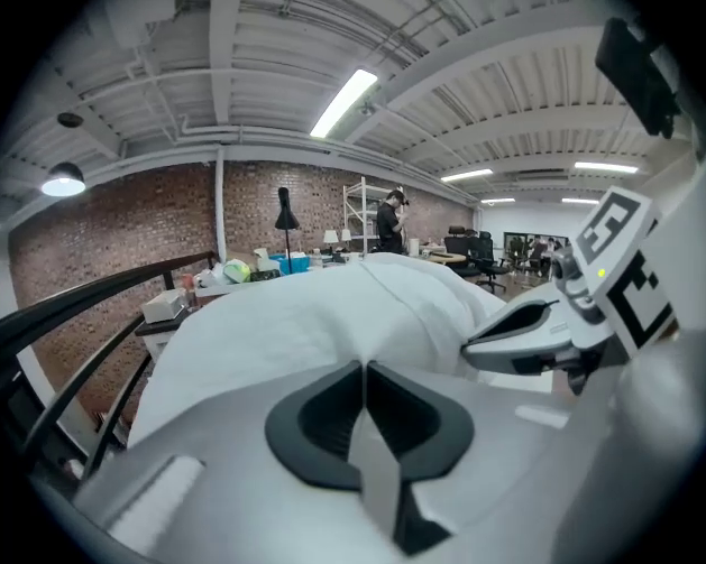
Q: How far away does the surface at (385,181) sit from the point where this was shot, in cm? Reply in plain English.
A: The surface at (385,181) appears at a camera distance of 351.3cm.
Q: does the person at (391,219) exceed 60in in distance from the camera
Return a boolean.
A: true
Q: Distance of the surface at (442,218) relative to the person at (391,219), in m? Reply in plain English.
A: The direct distance between the person at (391,219) and the surface at (442,218) works out to 4.015m.
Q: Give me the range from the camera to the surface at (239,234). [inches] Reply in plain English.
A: Looking through the camera, the surface at (239,234) is about 90.1in away.
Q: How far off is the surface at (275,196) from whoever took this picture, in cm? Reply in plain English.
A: Relative to the camera, the surface at (275,196) sits at a depth of 244.9cm.
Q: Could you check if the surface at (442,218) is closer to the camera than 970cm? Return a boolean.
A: true
